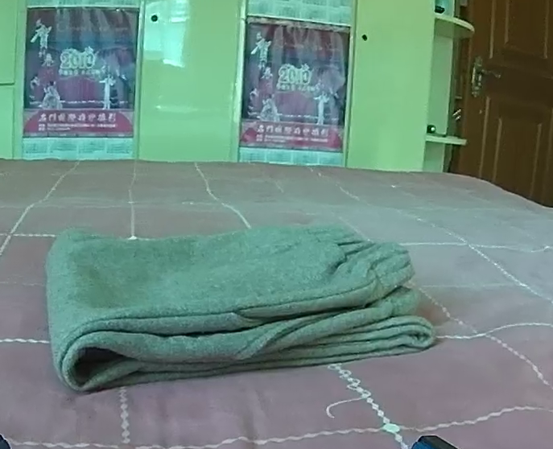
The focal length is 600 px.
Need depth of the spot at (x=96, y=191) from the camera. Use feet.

Approximately 3 feet.

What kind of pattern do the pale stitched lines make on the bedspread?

A grid of large squares

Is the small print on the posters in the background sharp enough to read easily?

No, it's too blurry

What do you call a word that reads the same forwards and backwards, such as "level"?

A palindrome

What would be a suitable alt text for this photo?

A folded grey-green garment lies on a bed in front of a pale green cabinet with posters.

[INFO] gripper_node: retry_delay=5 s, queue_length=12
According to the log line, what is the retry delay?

5 s

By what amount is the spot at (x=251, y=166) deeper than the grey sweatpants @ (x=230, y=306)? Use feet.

Approximately 4 feet.

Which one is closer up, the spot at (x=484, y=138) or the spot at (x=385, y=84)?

The spot at (x=385, y=84).

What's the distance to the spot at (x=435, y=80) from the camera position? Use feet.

Approximately 9 feet.

